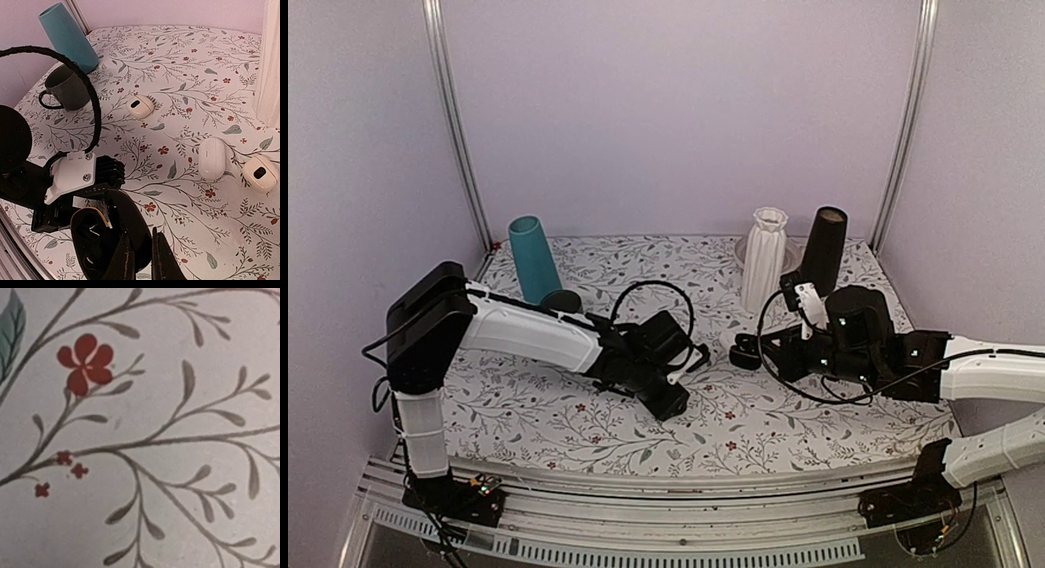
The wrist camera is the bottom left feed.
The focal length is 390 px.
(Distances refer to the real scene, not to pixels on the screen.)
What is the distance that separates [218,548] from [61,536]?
0.043 m

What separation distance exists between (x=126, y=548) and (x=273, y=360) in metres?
0.069

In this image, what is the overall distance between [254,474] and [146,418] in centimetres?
3.5

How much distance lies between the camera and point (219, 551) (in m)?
0.104

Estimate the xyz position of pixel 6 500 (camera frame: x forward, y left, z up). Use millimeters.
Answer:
(91, 33, -18)

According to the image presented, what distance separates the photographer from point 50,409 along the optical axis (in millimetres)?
95

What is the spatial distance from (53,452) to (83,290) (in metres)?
0.044

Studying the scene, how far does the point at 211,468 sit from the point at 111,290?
0.180 feet

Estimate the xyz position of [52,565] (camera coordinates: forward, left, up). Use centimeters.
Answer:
(9.2, 2.1, -3.5)

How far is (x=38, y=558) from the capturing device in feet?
0.301

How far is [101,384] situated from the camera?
0.322 feet

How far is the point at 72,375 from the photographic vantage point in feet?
0.316

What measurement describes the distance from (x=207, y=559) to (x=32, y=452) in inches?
2.20

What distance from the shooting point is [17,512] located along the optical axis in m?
0.091

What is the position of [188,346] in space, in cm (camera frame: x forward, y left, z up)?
(10.5, -1.4, 2.2)

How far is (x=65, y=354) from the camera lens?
3.79 inches

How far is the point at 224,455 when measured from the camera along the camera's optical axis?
10.5 cm

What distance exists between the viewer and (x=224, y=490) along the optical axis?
0.105m
